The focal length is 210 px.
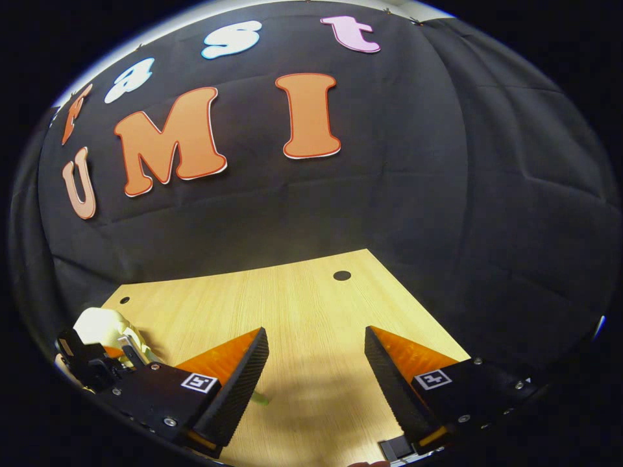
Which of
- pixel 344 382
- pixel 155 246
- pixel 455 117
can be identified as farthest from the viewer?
pixel 155 246

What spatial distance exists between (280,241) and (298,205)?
0.492 feet

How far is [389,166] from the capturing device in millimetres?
633

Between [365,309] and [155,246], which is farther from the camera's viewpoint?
[155,246]

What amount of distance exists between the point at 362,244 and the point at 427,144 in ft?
1.56

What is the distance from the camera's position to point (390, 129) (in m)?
0.57

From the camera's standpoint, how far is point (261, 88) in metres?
0.44

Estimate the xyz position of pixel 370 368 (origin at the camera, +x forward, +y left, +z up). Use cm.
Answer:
(30.4, -11.1, -28.6)

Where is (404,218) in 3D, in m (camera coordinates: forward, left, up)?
(0.742, -0.354, 0.065)

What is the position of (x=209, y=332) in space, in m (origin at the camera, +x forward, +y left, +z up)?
(0.432, 0.261, -0.284)

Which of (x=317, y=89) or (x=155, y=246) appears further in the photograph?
(x=155, y=246)

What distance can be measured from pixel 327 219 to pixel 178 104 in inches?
25.14

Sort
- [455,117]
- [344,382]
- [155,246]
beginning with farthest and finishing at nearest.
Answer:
1. [155,246]
2. [455,117]
3. [344,382]

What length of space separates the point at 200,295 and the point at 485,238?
0.96 m

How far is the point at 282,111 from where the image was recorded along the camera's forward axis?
0.49m

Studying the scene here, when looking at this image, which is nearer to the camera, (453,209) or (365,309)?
(365,309)

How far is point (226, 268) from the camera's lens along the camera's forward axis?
698 millimetres

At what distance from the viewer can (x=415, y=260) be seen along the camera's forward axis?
0.74m

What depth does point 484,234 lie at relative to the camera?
514 mm

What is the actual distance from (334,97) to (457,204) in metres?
0.54

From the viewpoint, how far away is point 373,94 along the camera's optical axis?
0.50 meters

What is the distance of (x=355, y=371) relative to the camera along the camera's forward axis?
303mm

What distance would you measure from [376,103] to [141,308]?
3.641 feet
